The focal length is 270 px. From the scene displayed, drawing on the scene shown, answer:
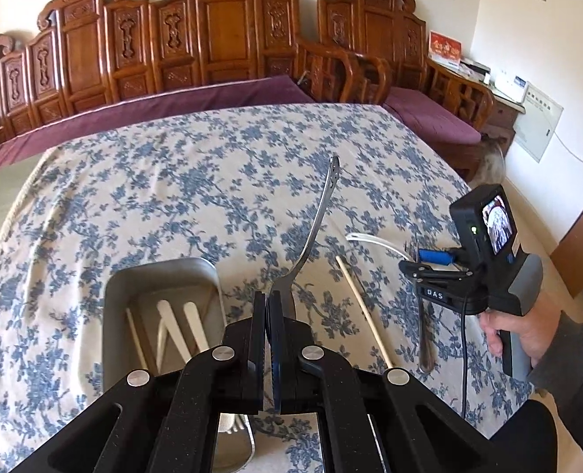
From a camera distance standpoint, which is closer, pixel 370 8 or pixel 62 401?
pixel 62 401

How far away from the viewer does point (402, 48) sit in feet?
3.925

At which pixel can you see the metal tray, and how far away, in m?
(111, 307), 0.228 m

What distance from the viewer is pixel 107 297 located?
225 millimetres

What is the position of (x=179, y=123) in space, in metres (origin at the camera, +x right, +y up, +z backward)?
(-0.262, 0.271, -0.570)

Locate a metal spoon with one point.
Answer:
[314, 231]

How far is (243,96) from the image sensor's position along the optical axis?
0.972m

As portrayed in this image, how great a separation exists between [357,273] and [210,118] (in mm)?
499

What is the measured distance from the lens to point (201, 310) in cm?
28.2

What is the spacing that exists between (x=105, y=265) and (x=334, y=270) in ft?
0.999

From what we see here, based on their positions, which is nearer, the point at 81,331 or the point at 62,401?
the point at 62,401

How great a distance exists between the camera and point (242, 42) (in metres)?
1.010

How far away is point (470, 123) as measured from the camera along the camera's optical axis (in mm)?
1101

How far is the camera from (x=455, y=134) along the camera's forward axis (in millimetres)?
955

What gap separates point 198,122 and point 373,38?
1183 mm

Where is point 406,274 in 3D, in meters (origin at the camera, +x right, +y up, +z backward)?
(0.150, -0.050, -0.331)

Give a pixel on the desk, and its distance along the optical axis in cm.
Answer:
(179, 178), 43.1 cm

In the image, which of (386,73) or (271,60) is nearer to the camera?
(386,73)

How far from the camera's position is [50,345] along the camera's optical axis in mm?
214

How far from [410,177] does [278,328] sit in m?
0.488
